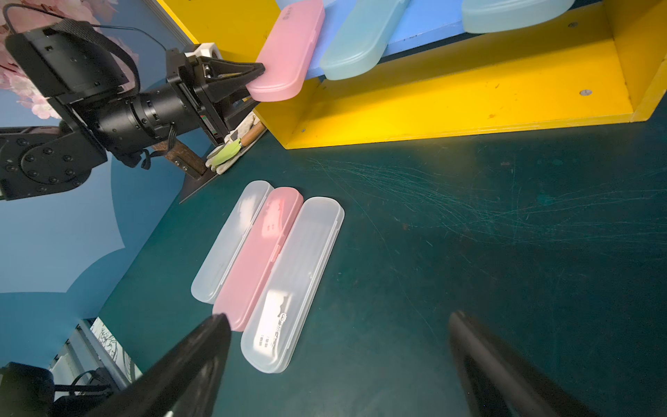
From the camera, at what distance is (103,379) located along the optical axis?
1.344ft

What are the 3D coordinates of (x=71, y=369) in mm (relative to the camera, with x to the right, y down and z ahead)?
(-538, 331, 479)

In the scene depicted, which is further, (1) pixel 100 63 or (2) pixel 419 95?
(2) pixel 419 95

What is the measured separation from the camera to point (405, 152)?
0.366m

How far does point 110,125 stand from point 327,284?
320 millimetres

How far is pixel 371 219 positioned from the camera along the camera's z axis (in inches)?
13.06

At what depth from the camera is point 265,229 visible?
0.402 m

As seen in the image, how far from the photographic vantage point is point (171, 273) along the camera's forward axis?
0.494 meters

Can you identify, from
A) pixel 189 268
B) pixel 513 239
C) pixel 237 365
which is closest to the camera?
pixel 513 239

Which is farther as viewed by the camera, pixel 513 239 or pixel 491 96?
pixel 491 96

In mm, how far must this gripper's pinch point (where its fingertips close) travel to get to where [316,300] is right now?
227

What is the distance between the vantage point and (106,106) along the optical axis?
277mm

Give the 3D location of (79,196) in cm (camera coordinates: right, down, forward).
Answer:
(-59.8, 0.2, 54.7)

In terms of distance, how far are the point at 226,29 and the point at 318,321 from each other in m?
0.442

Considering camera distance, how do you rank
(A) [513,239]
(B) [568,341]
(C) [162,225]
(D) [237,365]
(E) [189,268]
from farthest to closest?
1. (C) [162,225]
2. (E) [189,268]
3. (D) [237,365]
4. (A) [513,239]
5. (B) [568,341]

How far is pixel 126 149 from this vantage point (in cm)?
29.6

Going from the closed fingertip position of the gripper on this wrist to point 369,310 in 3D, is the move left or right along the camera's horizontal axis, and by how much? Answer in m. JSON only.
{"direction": "right", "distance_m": 0.036}

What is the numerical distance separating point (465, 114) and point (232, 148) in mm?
560

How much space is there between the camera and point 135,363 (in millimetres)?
403

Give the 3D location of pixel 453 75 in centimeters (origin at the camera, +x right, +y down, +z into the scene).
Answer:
(19.9, -18.6, 38.9)

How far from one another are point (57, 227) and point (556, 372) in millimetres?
862

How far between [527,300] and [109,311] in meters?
0.771

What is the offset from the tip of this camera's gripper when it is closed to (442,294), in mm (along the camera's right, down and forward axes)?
(108, 44, 148)

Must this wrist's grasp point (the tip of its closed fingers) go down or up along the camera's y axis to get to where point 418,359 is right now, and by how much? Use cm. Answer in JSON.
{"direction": "down", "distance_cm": 9.5}

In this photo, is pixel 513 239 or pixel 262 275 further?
pixel 262 275

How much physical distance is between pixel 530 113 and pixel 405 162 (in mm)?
159

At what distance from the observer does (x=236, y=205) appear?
48.1 centimetres
